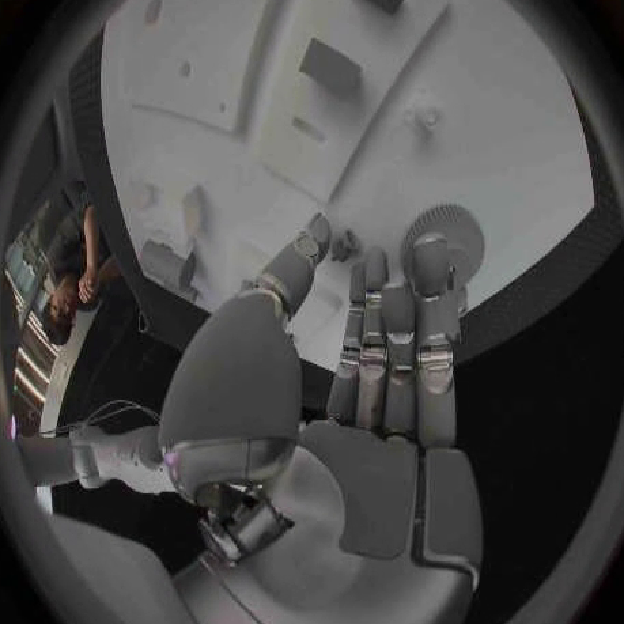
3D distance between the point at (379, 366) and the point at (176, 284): 0.206 m
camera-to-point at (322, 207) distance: 0.121 m
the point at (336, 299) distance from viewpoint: 0.178 m
